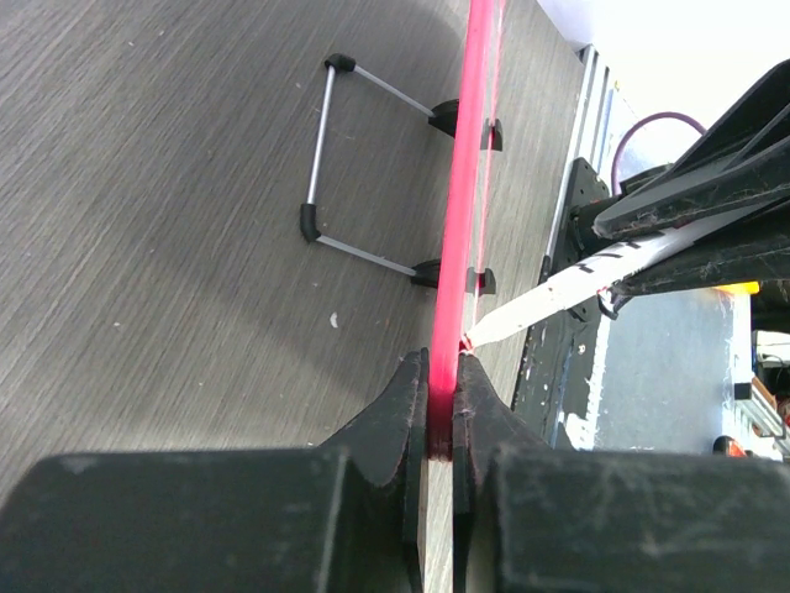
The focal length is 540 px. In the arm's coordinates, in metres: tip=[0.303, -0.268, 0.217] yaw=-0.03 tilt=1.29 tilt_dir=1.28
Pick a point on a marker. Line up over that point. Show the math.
Marker: pixel (630, 256)
Spot straight below the gripper: (194, 417)
Offset right in the picture ≈ 0.028 m
Offset up in the picture ≈ 0.027 m
Picture right, in the arm's axes = (cos(yaw), sin(yaw)) = (cos(-0.03), sin(-0.03)) = (1.000, -0.030)
Picture up, in the arm's axes = (-sin(yaw), cos(yaw)) = (0.030, 1.000)
Move = offset right * picture right + offset up * picture up = 0.028 * (1.000, -0.030) + 0.027 * (0.030, 1.000) = (0.029, 0.026) m
Target = tip + move = (0.303, -0.268) + (0.029, 0.026) = (0.332, -0.242) m
Length of the move = sqrt(0.029^2 + 0.026^2) = 0.039 m
Lined up already (within 0.02 m)? 0.039 >= 0.02, so no
